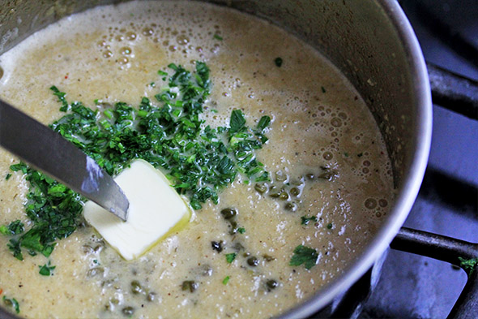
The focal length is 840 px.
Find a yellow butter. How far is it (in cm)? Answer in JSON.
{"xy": [142, 211], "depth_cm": 33.0}
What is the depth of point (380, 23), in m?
0.342
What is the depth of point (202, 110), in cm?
36.8
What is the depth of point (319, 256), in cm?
33.6
